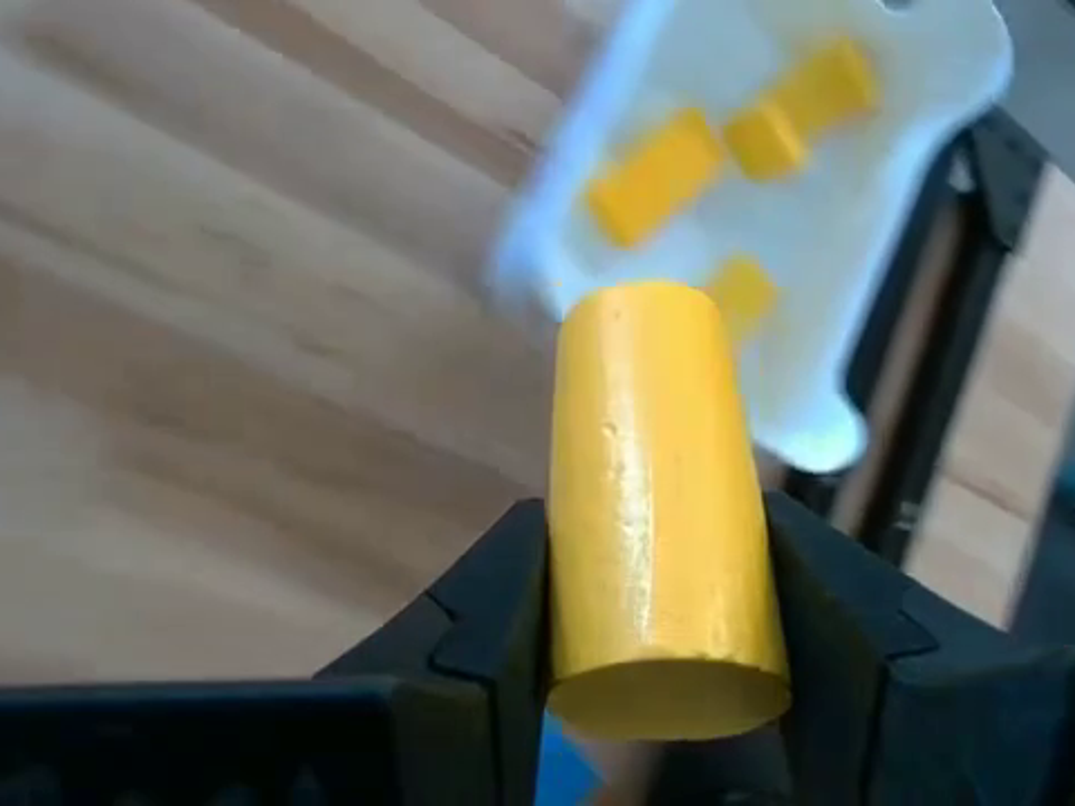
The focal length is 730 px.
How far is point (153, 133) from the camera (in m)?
0.237
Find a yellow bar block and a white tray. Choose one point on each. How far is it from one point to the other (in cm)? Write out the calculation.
Yellow bar block: at (668, 650), depth ≈ 7.9 cm
White tray: at (693, 52), depth ≈ 31.5 cm
Offset in the image plane ≈ 18.5 cm
Depth offset = 31.5 - 7.9 = 23.6 cm
Distance = √(offset in the image plane² + depth offset²) = √(18.5² + 23.6²) = 30.0 cm
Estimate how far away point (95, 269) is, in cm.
23.2
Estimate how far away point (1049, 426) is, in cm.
43.2
